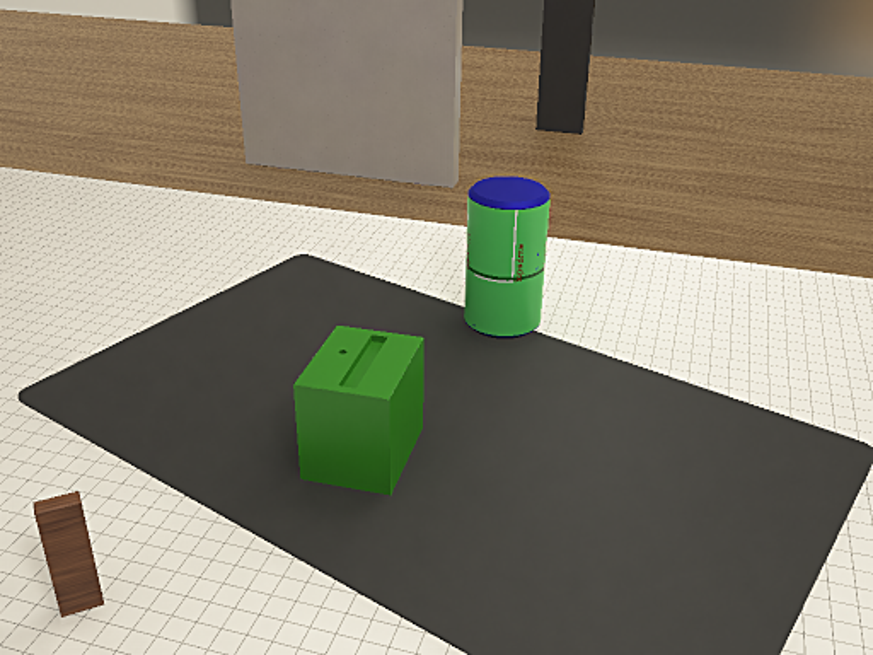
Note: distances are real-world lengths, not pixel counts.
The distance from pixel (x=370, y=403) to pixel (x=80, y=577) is 19 cm.
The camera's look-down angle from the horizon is 29 degrees.
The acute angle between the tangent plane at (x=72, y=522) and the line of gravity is 0 degrees.
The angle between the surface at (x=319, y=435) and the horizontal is 90 degrees.
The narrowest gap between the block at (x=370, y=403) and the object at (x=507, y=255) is 14 cm.
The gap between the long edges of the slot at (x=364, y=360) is 1 cm.
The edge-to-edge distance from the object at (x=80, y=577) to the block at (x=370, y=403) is 14 cm.
